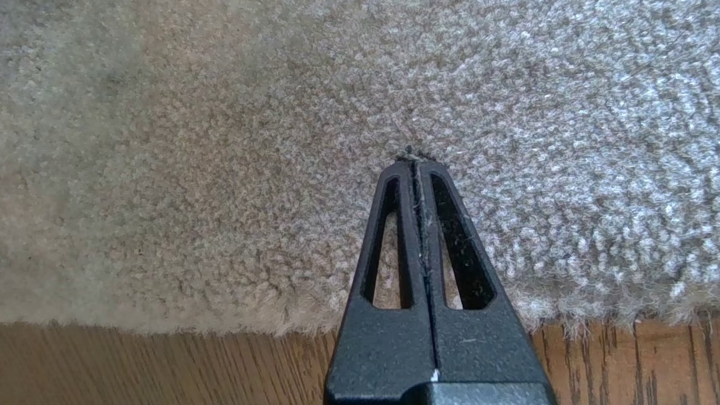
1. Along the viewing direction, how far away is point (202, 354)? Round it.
17cm.
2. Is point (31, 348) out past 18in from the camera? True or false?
False.
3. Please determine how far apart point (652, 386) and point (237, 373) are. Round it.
14cm.
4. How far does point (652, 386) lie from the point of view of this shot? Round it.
13cm.
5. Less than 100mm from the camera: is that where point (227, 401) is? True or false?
False.
